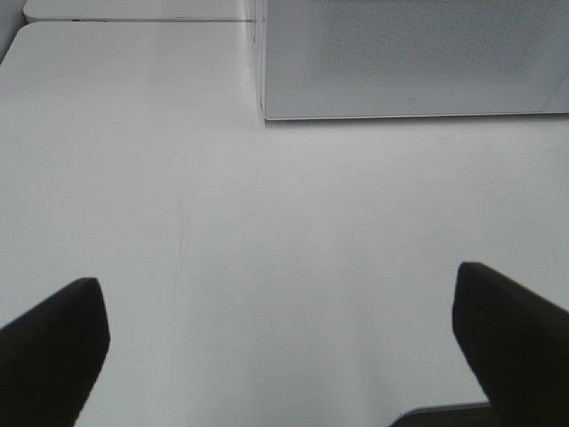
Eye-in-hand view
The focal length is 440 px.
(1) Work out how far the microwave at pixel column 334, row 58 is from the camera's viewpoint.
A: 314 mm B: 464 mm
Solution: B
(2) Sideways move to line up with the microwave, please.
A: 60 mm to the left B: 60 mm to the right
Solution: B
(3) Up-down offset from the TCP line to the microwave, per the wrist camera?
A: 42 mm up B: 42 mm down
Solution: A
